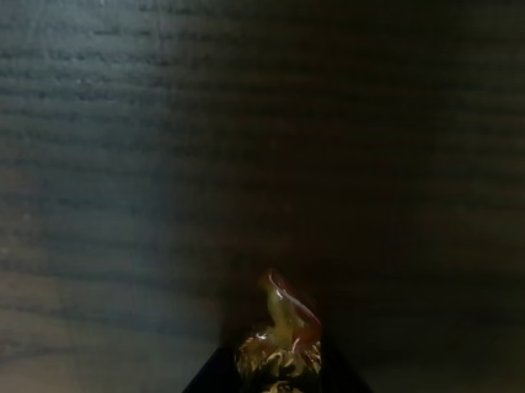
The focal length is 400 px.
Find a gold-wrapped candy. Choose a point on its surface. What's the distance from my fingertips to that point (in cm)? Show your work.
Where the fingertips would meet: at (286, 348), depth ≈ 9.9 cm
Gold-wrapped candy: at (278, 356), depth ≈ 7.9 cm
Forward = object depth − fingertip depth = 7.9 − 9.9 = -2.0 cm
Right of the fingertips ≈ -0.2 cm
Down from the fingertips ≈ -0.5 cm
Straight-line distance = √(forward² + right² + down²) = √((-2.0)² + (-0.2)² + (-0.5)²) = 2.1 cm
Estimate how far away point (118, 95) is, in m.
0.07
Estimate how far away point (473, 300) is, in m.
0.09
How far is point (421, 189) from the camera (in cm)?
8.0
